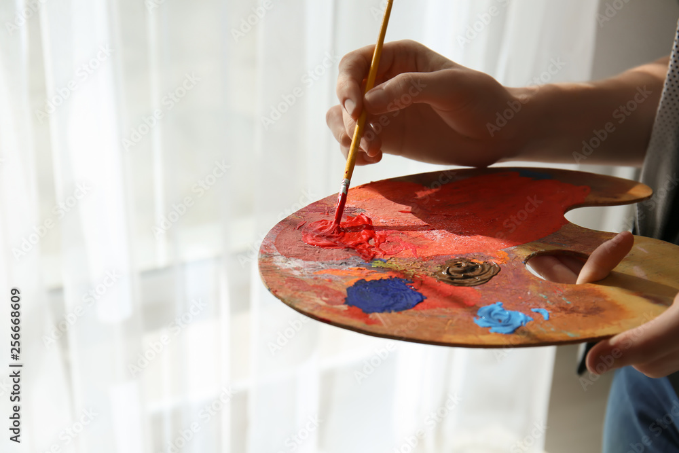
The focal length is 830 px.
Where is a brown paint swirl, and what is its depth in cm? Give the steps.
Pixel: (466, 272)
Opposite edges: (434, 273), (499, 271)
Span in the image = √((499 - 434)² + (273 - 271)²) = 65 px
Actual span ≈ 4.4 cm
Depth = focal length × actual span / span in the image = 830 × 4.4 / 65 = 56.2 cm
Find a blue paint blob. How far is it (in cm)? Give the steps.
Pixel: (383, 295)
Opposite edges: (346, 295), (424, 296)
Span in the image = √((424 - 346)² + (296 - 295)²) = 78 px
Actual span ≈ 4.9 cm
Depth = focal length × actual span / span in the image = 830 × 4.9 / 78 = 52.1 cm
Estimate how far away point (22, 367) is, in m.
0.814
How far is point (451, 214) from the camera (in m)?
0.641
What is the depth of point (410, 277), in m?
0.553
